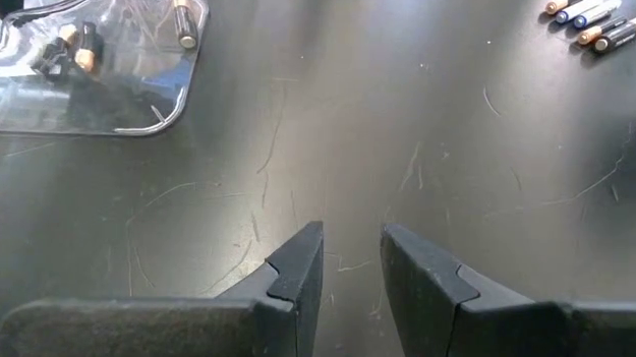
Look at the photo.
The camera sees the spot at pixel x=265, y=282 at a depth of 7 cm.
From where the picture was taken, the spot at pixel x=238, y=82 is about 25 cm away.
Looking through the camera, the spot at pixel x=529, y=117 is about 24 cm away.
The distance from the spot at pixel x=591, y=194 to the spot at pixel x=626, y=253 is 4 cm.
From the viewpoint of this photo, the spot at pixel x=626, y=253 is 20 cm away.
